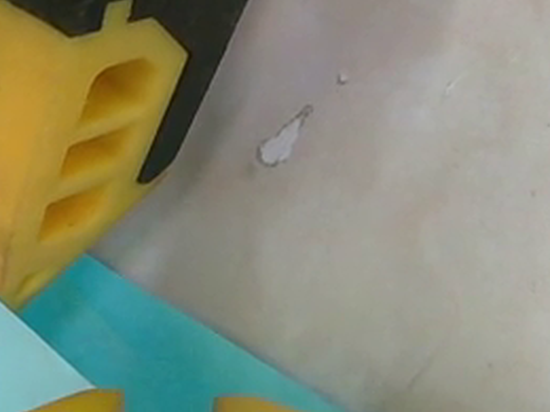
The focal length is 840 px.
Pixel <474, 282> is how far from the camera?
A) 5.9 centimetres B) 24.6 centimetres C) 12.1 centimetres
Answer: C
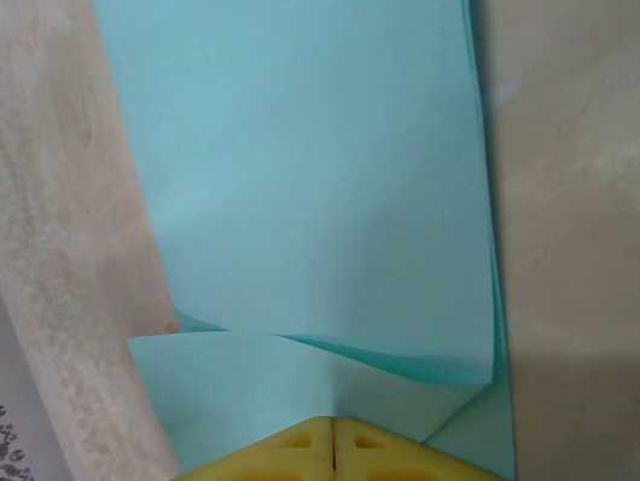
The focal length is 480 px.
Pixel <458, 462> is how far from the camera?
A) 16.4 centimetres B) 6.9 centimetres C) 10.7 centimetres
Answer: B
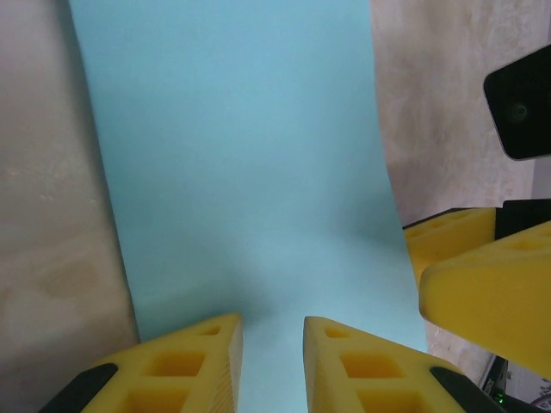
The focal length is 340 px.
Pixel <365, 111> is how far from the camera?
A) 13.7 centimetres B) 7.1 centimetres C) 3.7 centimetres D) 2.0 centimetres
Answer: A
